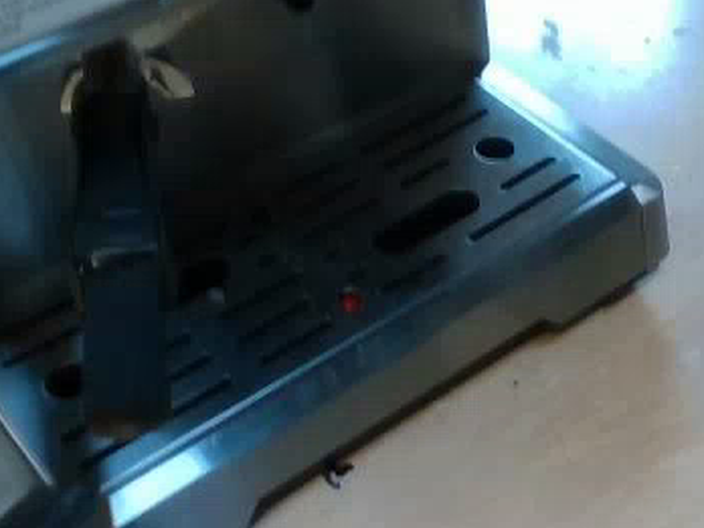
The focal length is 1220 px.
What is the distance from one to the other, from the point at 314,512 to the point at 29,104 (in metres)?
0.194

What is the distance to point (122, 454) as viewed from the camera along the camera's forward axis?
45.2 cm

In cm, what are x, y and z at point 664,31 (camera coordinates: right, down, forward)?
(18.7, -13.9, 73.0)

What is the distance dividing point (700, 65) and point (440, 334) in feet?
0.982

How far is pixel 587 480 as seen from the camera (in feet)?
1.648

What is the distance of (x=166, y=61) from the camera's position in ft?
1.435

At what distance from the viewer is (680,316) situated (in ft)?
1.855

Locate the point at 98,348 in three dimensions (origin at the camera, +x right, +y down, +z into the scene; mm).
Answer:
(-62, 21, 305)

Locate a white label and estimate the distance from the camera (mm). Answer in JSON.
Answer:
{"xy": [1, 9], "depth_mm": 316}

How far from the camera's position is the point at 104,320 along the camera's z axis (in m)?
0.312

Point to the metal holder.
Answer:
(158, 81)

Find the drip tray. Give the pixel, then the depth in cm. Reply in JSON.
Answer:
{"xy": [589, 245], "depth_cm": 53.2}

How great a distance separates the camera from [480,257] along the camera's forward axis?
51.7 cm

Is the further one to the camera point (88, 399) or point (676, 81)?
point (676, 81)

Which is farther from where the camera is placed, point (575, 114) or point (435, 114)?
point (575, 114)

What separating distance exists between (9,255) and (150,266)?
0.623 feet

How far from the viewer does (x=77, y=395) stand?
1.576ft

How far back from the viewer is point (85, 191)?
341mm

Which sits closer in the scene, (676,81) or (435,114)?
(435,114)

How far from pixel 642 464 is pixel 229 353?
17.7 cm
